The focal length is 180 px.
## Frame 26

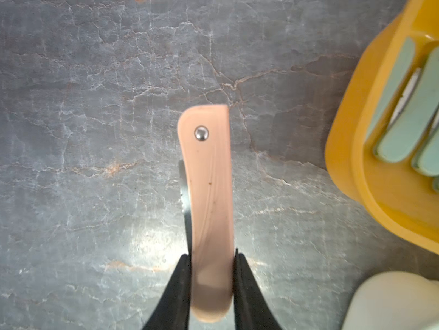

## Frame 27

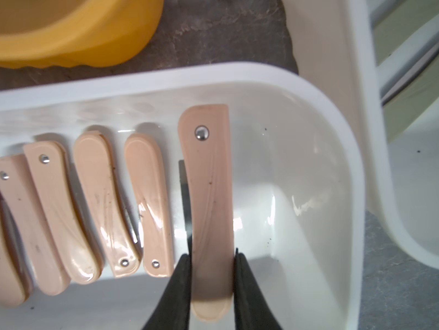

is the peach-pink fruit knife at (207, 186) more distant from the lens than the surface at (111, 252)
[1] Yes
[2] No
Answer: 2
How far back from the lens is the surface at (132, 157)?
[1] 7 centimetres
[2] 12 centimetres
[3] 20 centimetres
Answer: 2
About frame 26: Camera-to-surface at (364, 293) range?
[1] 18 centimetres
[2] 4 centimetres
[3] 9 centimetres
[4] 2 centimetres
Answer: 1
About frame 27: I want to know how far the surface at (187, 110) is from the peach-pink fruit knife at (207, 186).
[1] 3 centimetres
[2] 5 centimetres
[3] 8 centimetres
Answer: 1
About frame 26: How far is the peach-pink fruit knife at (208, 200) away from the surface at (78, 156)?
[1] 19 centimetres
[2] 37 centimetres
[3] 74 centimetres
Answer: 1
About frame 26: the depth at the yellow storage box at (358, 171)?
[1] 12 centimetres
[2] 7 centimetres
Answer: 1
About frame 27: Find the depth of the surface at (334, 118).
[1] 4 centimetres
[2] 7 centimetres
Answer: 2
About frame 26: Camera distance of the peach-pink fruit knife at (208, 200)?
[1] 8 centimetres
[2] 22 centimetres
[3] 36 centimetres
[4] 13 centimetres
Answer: 1
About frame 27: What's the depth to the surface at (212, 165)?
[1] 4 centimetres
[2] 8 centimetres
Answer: 2
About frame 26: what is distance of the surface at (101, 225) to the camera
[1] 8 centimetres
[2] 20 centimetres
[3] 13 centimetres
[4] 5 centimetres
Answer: 2
